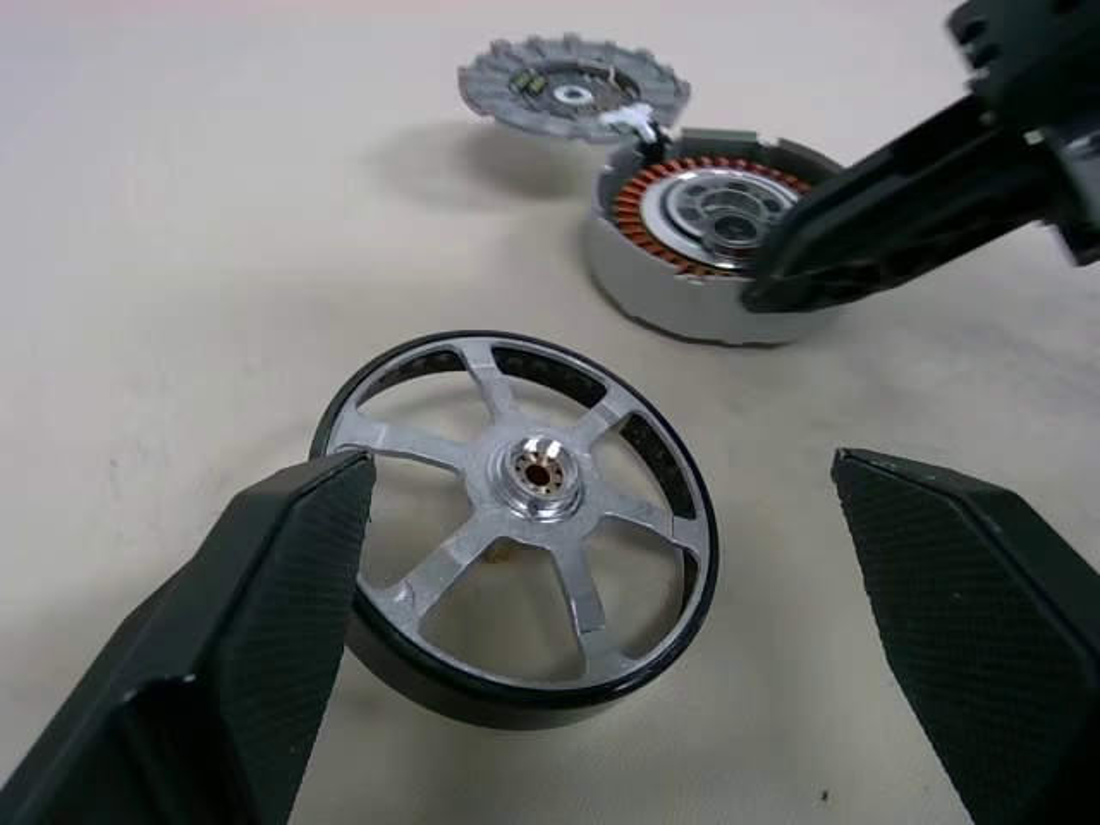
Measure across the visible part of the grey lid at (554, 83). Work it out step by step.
Actual size ≈ 8.7 cm
Endpoints: (459, 69), (685, 104)
Size in pixels = √((685 - 459)² + (104 - 69)²) = 229 px
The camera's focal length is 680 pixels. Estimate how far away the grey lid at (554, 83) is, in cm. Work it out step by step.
Depth = focal length × actual size / size in pixels = 680 × 8.7 / 229 = 25.8 cm
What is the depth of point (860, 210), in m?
0.16
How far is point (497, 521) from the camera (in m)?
0.12
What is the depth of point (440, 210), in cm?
24.8
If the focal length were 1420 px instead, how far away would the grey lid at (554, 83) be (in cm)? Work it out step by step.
Depth = focal length × actual size / size in pixels = 1420 × 8.7 / 229 = 53.9 cm
